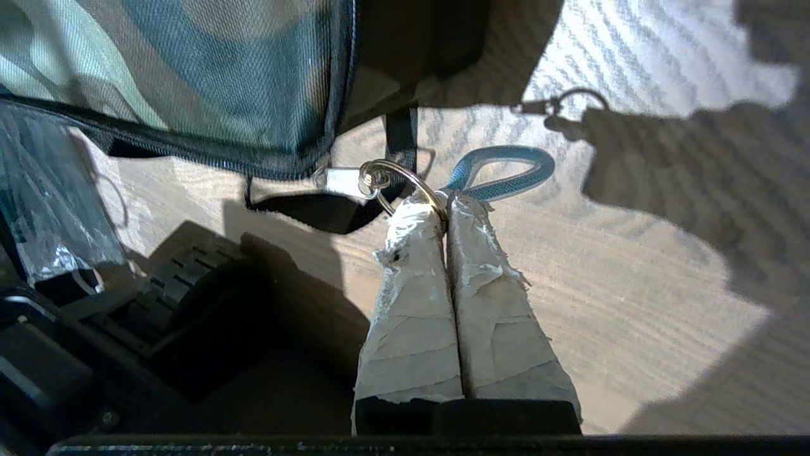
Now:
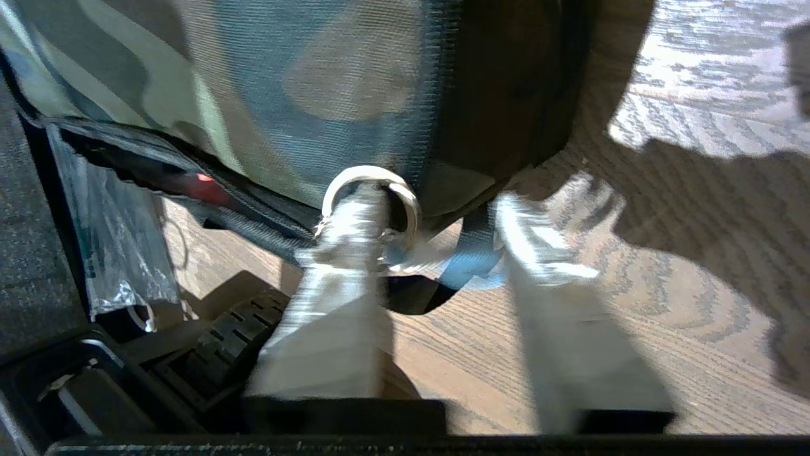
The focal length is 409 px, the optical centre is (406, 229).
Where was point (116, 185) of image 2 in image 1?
[34, 140]
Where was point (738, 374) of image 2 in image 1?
[659, 265]
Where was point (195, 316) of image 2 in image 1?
[143, 274]
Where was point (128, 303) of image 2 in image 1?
[69, 267]
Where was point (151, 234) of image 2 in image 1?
[83, 191]
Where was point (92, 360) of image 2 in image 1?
[21, 317]
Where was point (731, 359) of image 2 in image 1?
[652, 251]
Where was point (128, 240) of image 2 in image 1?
[57, 200]
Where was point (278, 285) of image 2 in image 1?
[223, 231]
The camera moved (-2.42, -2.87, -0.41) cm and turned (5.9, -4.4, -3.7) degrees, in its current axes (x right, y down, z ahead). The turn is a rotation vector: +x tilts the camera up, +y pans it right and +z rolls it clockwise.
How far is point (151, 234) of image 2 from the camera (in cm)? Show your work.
Match in image 1: (83, 191)
Lens distortion: small
With the camera's turn undone = (83, 191) rotated by (-5.9, 4.4, 3.7) degrees = (135, 216)
Parallax in y = 216 - 234 = -18 px
Pixels from centre = 216 - 229 = -13 px
Depth = (focal length * move down - pixels from centre * move ahead) / parallax = (409 * (-2.87) - (-13) * (-0.41)) / (-18) = (-1173.83 - 5.33) / (-18) = -1179.16 / (-18) = 65.5 cm
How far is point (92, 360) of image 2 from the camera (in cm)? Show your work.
Match in image 1: (21, 317)
Lens distortion: small
With the camera's turn undone = (21, 317) rotated by (-5.9, 4.4, 3.7) degrees = (62, 331)
Parallax in x = 62 - 92 = -30 px
Pixels from centre = 62 - 406 = -344 px
Depth = (focal length * move right - pixels from centre * move ahead) / parallax = (409 * (-2.42) - (-344) * (-0.41)) / (-30) = (-989.78 - 141.04) / (-30) = -1130.82 / (-30) = 37.7 cm
